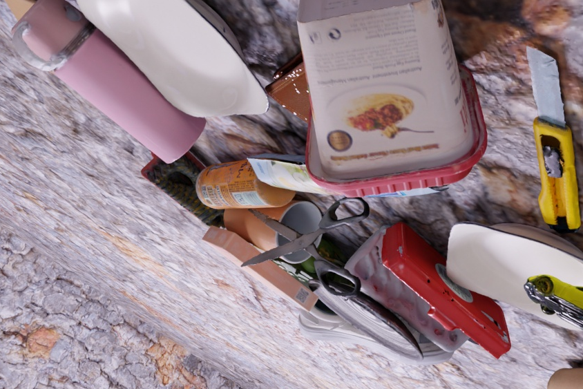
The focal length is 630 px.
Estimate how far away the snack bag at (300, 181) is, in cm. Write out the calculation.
Opposite edges: (247, 158), (435, 192)
Real size parallel to the image plane ≈ 18.7 cm
Size in pixels = √((435 − 247)² + (192 − 158)²) = 191 px
Depth = focal length × real size ÷ size in pixels = 630 × 18.7 ÷ 191 = 61.7 cm
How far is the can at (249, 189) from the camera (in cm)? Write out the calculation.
Opposite edges: (196, 193), (294, 191)
Real size parallel to the image plane ≈ 11.7 cm
Size in pixels = √((294 − 196)² + (193 − 191)²) = 98 px
Depth = focal length × real size ÷ size in pixels = 630 × 11.7 ÷ 98 = 75.2 cm
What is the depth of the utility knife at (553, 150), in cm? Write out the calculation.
Opposite edges: (547, 54), (561, 232)
Real size parallel to the image plane ≈ 13.5 cm
Size in pixels = √((561 − 547)² + (232 − 54)²) = 179 px
Depth = focal length × real size ÷ size in pixels = 630 × 13.5 ÷ 179 = 47.5 cm
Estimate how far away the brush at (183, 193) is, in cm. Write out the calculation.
Opposite edges: (145, 166), (224, 226)
Real size parallel to the image plane ≈ 13.4 cm
Size in pixels = √((224 − 145)² + (226 − 166)²) = 99 px
Depth = focal length × real size ÷ size in pixels = 630 × 13.4 ÷ 99 = 85.3 cm
